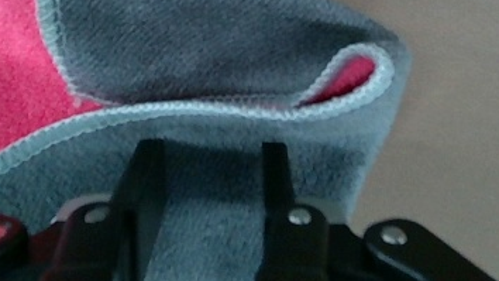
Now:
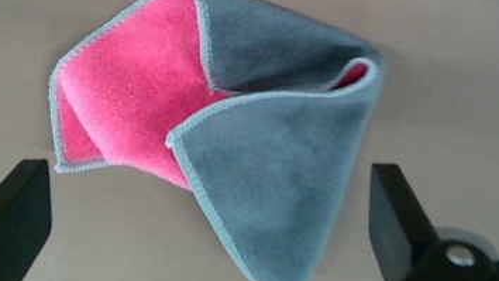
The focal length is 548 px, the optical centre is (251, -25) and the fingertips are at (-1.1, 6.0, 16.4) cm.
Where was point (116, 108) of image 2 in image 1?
out of view
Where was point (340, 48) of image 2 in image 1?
[323, 28]
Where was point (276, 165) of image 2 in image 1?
[192, 248]
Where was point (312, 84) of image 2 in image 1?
[266, 93]
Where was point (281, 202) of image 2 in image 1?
out of view
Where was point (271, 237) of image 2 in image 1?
out of view
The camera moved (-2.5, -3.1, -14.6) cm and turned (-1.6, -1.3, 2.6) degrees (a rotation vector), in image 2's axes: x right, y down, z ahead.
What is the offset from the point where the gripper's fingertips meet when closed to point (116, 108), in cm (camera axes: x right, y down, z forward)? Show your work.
Match in image 1: out of view, so can't triangulate
Depth by eye ≈ 29.1 cm
Right of the camera = (x - centre x) × depth / focal length = (116 - 251) × 29.1 / 548 = -7.2 cm
Down from the camera = (y - centre y) × depth / focal length = (108 - (-25)) × 29.1 / 548 = 7.1 cm
Offset = (right, down, depth) - fingertips = (-7.2, 7.1, 29.1) - (-1.1, 6.0, 16.4) = (-6.1, 1.1, 12.7) cm
Is that point where the fingertips would close? no
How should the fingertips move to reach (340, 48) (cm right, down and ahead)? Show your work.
Match in image 1: (323, 28)
Lens distortion: small
Without the rotation = (323, 28) rotated by (1.6, 1.3, -2.6) degrees = (337, 9)
Parallax in y = 9 - 48 = -39 px
Pixels from centre = 9 - (-25) = 34 px
Depth = (focal length × move down - pixels from centre × move ahead) / parallax = (548 × (-3.1) - 34 × (-14.6)) / (-39) = (-1698.8 - (-496.4)) / (-39) = -1202.4 / (-39) = 30.8 cm
Right of the camera = (x - centre x) × depth / focal length = (340 - 251) × 30.8 / 548 = 5.0 cm
Down from the camera = (y - centre y) × depth / focal length = (48 - (-25)) × 30.8 / 548 = 4.1 cm
Offset = (right, down, depth) - fingertips = (5.0, 4.1, 30.8) - (-1.1, 6.0, 16.4) = (6.1, -1.9, 14.4) cm
Is that point where the fingertips would close? no
